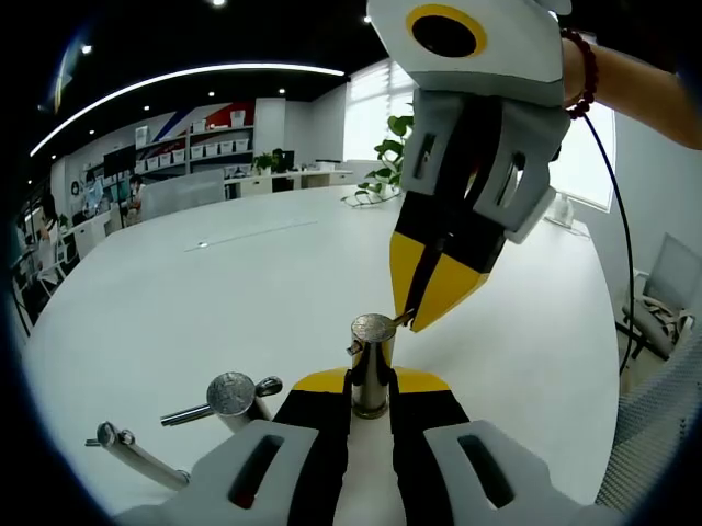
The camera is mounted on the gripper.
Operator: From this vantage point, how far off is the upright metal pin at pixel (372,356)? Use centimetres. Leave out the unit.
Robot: 9.7
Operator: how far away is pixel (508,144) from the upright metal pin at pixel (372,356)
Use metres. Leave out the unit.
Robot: 0.110
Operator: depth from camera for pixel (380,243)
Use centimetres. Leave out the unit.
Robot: 38.3
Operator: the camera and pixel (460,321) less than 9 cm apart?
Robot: no
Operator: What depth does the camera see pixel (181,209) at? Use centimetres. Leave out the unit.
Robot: 74.8
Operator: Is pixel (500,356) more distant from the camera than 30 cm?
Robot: no
